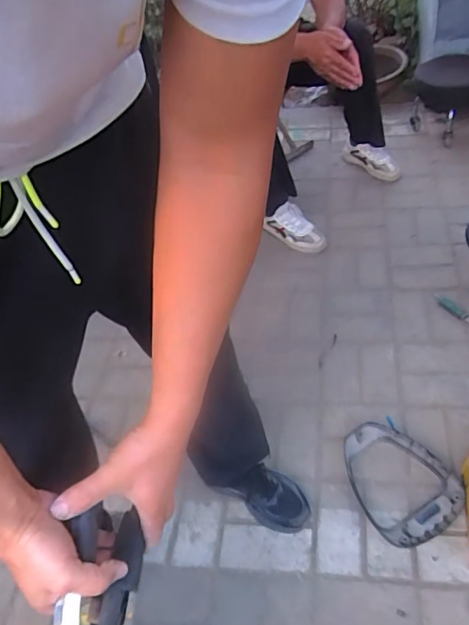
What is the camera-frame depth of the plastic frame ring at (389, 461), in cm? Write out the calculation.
Edges: (348, 432), (446, 530)
True size across the line of sight ≈ 29.5 cm
Size in the image = sqrt((446 - 348)^2 + (530 - 432)^2) = 139 px
Focal length ≈ 470 px
Depth = focal length * true size / size in the image = 470 * 29.5 / 139 = 99.7 cm
